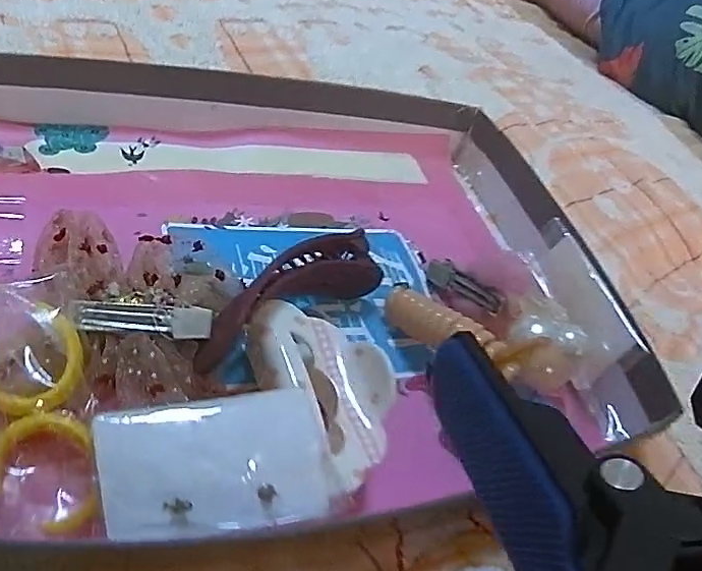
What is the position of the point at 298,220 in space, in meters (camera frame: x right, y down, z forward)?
(-0.025, -0.031, 0.301)

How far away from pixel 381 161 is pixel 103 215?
169 millimetres

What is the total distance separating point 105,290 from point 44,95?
13.7cm

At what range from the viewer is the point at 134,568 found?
167 millimetres

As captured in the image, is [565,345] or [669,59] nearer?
[565,345]

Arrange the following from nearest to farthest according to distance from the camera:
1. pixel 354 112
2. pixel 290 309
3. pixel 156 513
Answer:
pixel 156 513, pixel 290 309, pixel 354 112

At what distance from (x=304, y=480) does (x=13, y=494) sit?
0.087 meters

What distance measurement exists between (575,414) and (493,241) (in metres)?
0.115

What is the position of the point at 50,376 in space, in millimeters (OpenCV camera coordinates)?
(-89, 30, 173)

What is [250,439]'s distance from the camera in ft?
0.578

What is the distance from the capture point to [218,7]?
16.58 inches

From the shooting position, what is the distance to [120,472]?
0.527 ft

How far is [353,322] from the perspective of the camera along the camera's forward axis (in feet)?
0.881

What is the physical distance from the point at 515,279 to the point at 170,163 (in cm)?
17.4

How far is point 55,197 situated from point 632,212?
40.1 centimetres

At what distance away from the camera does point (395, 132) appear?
1.205 feet

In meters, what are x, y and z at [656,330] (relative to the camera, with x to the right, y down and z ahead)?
(0.188, 0.034, 0.351)

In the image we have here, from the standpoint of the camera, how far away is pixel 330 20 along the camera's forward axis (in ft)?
1.588

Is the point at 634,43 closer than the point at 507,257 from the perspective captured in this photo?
No

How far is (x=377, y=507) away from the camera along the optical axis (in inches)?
8.43

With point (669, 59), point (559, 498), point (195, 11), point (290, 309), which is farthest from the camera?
point (669, 59)

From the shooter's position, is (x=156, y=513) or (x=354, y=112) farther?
(x=354, y=112)

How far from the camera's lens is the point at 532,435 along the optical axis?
9.2cm
